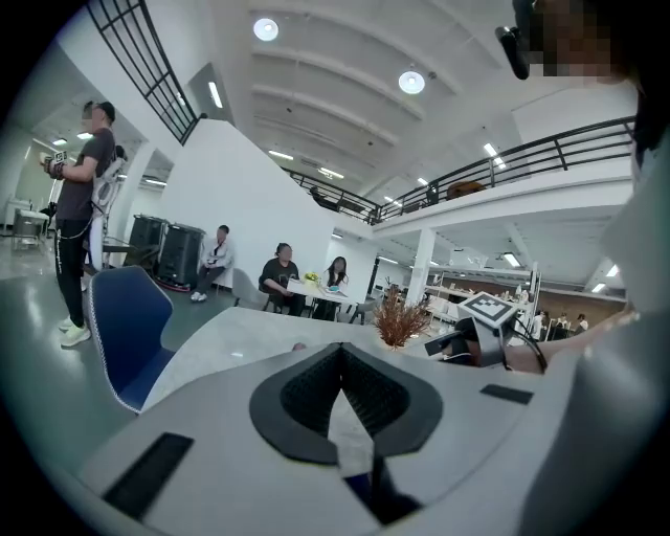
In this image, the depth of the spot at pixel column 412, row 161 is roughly 4.37 metres.
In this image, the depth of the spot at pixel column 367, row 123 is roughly 4.48 metres.
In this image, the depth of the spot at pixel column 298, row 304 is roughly 1.88 metres.
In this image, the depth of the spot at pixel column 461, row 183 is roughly 2.69 metres.
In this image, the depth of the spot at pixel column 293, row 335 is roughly 0.58 metres.
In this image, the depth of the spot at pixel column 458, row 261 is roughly 2.30 metres.
